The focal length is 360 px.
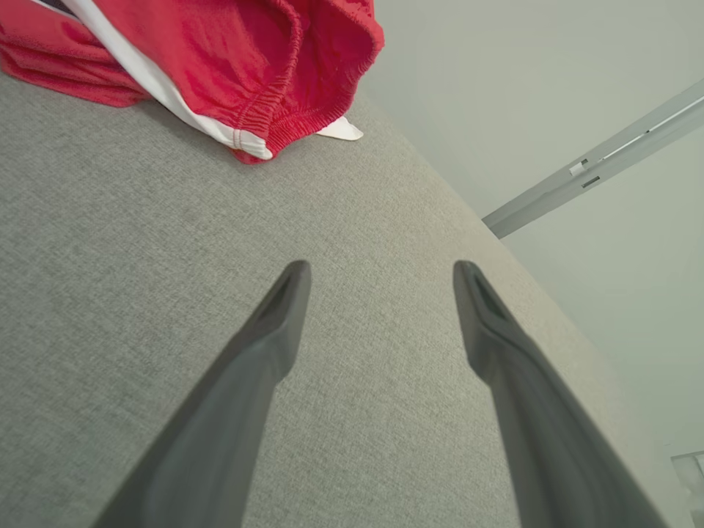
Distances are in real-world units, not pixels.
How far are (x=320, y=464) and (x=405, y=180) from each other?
0.273 meters

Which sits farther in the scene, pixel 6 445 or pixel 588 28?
pixel 588 28

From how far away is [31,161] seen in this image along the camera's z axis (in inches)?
6.15

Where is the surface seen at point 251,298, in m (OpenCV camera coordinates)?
(-0.053, 0.018, 0.193)

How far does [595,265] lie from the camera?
2.675 feet

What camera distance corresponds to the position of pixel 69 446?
0.131m

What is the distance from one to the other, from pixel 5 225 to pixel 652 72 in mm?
844

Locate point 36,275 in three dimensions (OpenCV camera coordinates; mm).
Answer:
(-124, 5, 142)

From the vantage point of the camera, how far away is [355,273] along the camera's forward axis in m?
0.248

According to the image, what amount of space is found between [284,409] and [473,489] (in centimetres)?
14.5

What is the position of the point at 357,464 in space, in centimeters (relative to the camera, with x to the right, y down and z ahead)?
(0.3, 10.7, 19.2)

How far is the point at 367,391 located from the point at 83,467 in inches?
5.29

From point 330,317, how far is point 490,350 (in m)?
0.148

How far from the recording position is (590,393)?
0.429 m

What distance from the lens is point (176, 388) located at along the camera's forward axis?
157 millimetres

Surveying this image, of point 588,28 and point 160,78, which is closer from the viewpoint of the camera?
point 160,78

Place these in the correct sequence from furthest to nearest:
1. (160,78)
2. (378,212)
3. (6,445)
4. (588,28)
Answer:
(588,28) > (378,212) > (160,78) > (6,445)

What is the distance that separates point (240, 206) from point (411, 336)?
0.473 feet

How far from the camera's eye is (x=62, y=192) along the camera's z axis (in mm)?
159

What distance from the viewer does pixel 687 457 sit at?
1.171 m

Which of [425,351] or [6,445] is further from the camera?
[425,351]

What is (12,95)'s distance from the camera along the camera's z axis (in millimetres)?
162

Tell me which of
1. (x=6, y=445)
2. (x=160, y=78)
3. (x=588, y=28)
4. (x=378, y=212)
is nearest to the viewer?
(x=6, y=445)
